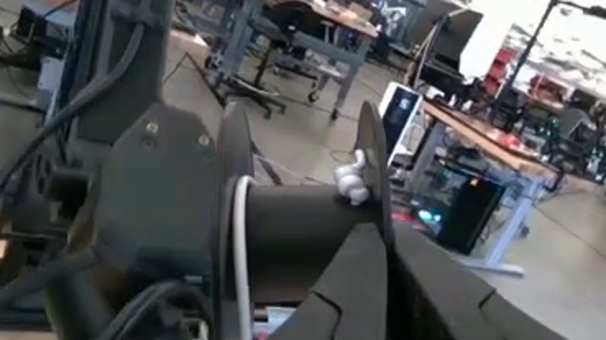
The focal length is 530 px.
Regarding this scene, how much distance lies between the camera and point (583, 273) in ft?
13.05

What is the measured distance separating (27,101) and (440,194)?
8.418ft

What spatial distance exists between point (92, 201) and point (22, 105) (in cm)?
298.3

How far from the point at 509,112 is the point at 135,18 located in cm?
363.3

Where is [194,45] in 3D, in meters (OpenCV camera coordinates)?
(-0.396, -0.461, 1.970)

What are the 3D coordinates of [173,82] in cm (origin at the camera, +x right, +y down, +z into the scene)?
(-106.4, -72.3, 443.5)

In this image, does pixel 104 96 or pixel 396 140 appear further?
pixel 396 140

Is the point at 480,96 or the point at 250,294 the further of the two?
the point at 480,96

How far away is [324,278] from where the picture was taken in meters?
0.08

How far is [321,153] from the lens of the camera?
13.814 feet

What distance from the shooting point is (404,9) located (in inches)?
204.68

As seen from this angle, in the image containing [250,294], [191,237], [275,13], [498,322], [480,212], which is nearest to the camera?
[498,322]

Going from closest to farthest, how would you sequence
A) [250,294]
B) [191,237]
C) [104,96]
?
[250,294] < [191,237] < [104,96]

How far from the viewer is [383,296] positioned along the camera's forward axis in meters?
0.07

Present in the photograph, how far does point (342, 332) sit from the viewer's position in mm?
62

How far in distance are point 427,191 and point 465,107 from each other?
0.68 meters

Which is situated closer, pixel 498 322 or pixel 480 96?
pixel 498 322

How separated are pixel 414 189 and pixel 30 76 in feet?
8.21

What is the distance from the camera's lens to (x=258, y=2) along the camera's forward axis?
4778mm

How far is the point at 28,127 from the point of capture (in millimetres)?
2687

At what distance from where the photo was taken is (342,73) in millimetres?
5544

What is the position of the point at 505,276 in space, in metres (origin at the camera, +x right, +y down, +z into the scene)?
(1.303, 0.685, 3.354)

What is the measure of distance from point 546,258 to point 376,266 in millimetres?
4341
